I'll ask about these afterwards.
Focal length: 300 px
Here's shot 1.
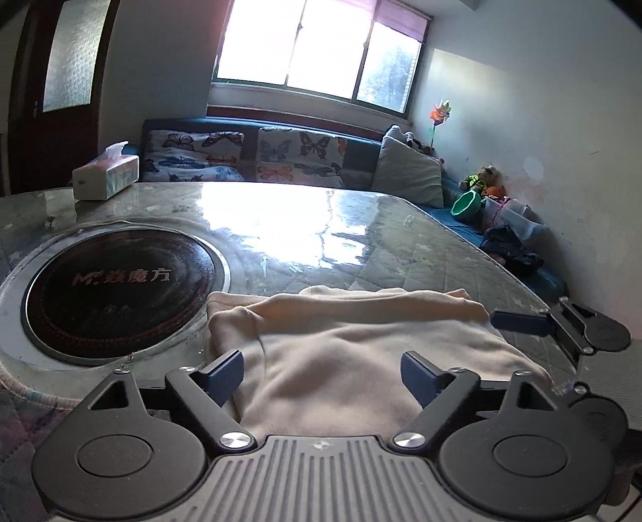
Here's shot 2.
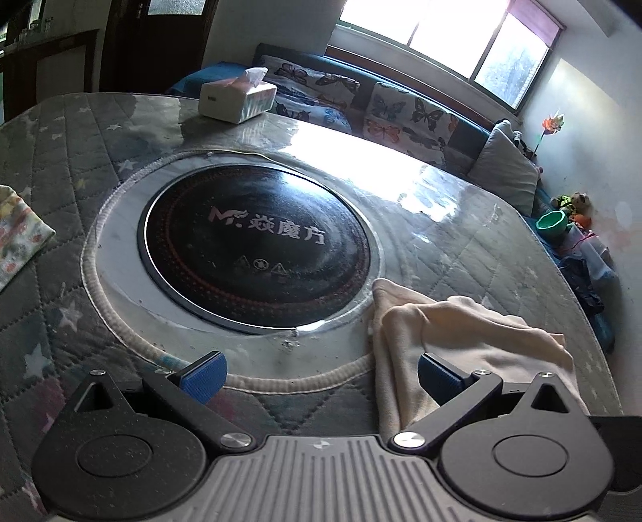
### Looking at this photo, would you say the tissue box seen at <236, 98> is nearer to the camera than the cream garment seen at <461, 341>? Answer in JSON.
{"answer": false}

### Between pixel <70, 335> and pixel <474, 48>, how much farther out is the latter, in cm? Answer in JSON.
{"answer_cm": 169.7}

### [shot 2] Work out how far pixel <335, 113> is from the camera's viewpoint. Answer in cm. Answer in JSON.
{"answer_cm": 148.2}

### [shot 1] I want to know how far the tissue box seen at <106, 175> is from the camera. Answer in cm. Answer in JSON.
{"answer_cm": 36.8}

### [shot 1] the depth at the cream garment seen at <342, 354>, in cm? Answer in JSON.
{"answer_cm": 19.6}

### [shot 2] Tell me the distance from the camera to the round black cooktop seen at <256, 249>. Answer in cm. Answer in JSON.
{"answer_cm": 24.7}

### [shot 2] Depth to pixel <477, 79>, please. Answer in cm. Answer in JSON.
{"answer_cm": 205.8}

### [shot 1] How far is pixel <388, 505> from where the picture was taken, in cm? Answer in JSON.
{"answer_cm": 4.0}

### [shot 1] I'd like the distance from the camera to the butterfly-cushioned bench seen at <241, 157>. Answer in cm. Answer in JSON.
{"answer_cm": 168.0}

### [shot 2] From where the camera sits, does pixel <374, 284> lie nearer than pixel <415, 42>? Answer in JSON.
{"answer": true}

